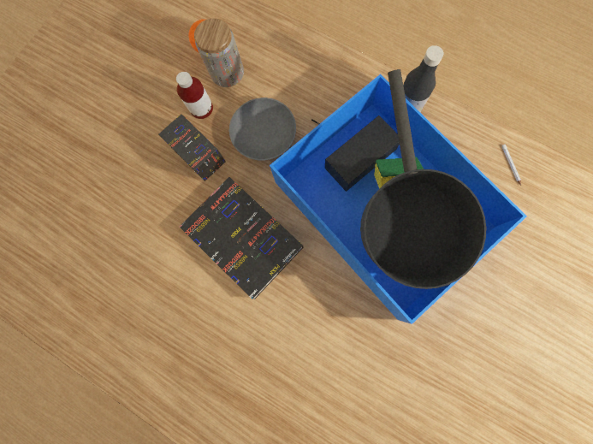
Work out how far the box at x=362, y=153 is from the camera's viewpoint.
~81.2 centimeters.
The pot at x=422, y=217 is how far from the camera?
~74.7 centimeters.
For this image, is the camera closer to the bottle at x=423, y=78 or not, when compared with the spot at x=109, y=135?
Yes.
